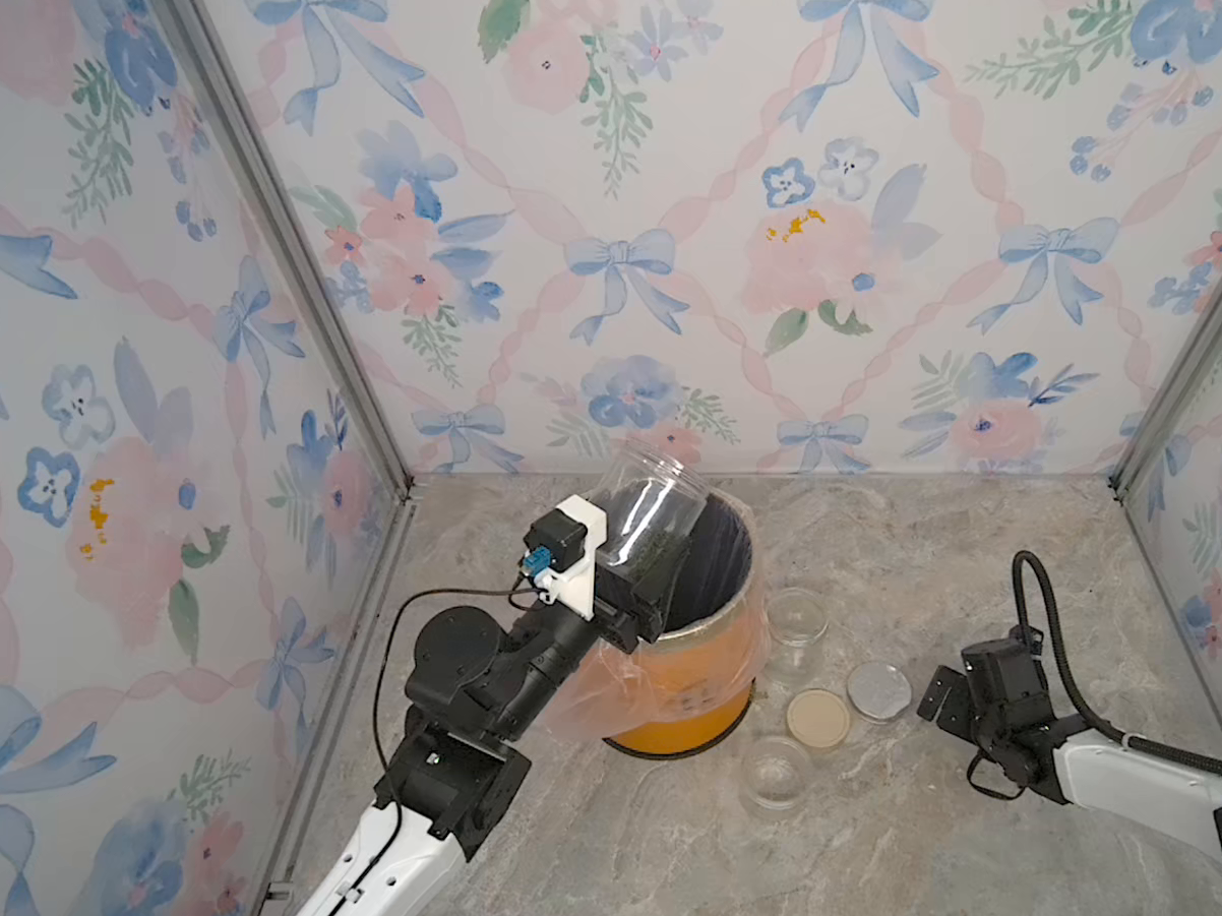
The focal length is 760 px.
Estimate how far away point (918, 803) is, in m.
0.90
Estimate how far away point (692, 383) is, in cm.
114.5
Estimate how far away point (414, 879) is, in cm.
47.7
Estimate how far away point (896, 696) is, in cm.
98.4
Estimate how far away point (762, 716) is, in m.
0.97
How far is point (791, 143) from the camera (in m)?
0.88
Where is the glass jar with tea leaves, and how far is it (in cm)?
(797, 619), 94.2 cm
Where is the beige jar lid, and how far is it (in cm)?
(817, 719), 95.4 cm
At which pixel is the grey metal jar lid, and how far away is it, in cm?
(878, 691), 99.0 cm
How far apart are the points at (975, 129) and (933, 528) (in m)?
0.55
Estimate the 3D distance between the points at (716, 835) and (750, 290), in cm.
69.5
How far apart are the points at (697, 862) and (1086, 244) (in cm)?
90.0
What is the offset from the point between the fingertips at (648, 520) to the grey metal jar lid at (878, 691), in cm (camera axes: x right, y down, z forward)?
26.7, 20.6, 35.3
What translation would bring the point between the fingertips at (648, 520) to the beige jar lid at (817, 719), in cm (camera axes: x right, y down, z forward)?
18.3, 23.5, 31.8
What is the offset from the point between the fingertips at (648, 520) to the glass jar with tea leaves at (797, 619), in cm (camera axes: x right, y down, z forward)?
15.7, 10.8, 30.5
